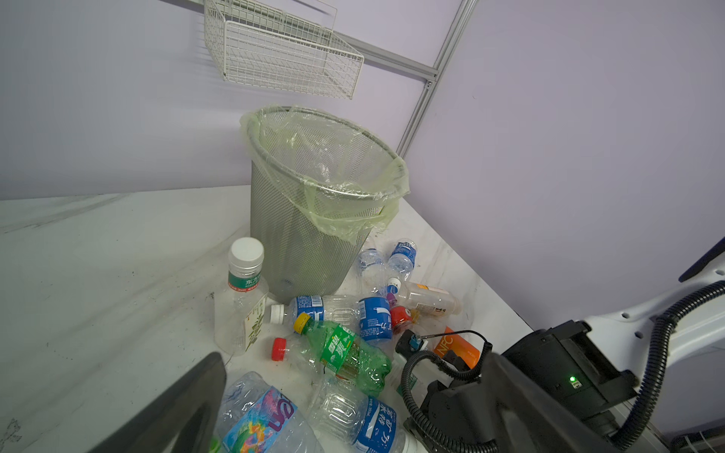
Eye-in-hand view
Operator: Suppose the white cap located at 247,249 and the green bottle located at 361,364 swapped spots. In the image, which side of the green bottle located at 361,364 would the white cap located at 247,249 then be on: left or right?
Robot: right
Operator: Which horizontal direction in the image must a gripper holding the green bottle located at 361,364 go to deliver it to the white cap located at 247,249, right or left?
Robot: left
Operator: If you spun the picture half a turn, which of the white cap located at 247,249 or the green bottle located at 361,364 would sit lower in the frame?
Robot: the white cap
